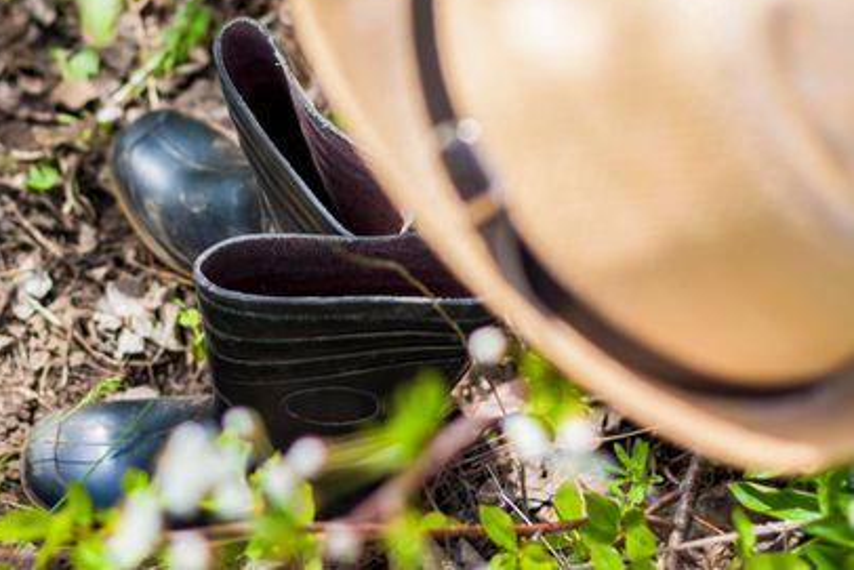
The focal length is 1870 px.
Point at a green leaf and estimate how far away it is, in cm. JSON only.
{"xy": [777, 501], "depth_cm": 104.4}
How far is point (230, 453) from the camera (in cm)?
93.0
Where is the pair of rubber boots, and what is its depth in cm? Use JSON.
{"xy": [263, 276], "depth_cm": 112.1}
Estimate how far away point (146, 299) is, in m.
1.343
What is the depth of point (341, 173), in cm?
118.0
